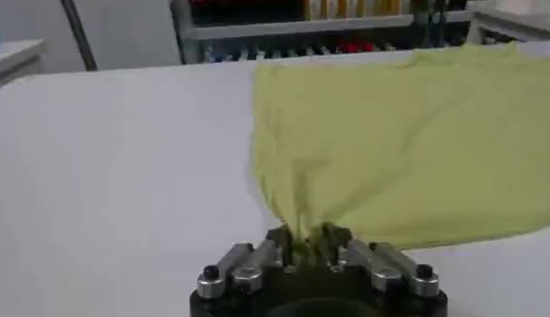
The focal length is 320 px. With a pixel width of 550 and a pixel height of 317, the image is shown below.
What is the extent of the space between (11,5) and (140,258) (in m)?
2.024

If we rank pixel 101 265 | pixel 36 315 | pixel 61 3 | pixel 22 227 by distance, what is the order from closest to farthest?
pixel 36 315
pixel 101 265
pixel 22 227
pixel 61 3

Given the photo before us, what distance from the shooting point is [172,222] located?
0.242m

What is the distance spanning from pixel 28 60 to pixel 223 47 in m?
0.648

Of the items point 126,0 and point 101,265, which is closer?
point 101,265

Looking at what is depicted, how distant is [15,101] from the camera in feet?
1.489

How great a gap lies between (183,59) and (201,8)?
0.688 feet

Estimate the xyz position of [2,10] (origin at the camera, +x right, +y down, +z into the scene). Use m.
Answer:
(-1.336, -0.727, 1.637)

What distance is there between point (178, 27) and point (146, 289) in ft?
3.667

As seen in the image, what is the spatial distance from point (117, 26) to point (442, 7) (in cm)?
155.0

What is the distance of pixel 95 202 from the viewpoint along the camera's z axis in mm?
268

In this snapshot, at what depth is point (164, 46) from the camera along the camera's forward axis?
178.0 cm

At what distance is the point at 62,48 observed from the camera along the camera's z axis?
1.755 m

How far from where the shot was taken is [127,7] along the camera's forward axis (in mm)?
1660

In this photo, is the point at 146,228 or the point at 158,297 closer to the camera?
the point at 158,297

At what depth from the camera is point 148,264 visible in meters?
0.212

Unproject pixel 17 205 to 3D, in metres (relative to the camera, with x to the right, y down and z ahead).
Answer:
(-0.210, 0.039, 0.270)

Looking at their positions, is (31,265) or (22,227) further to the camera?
(22,227)

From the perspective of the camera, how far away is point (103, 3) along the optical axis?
64.77 inches

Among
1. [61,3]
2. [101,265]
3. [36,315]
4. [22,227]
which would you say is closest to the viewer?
[36,315]

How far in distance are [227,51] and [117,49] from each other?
833 mm

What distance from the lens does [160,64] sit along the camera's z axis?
6.028 ft

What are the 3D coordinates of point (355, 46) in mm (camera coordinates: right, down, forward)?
(330, -459, 1309)
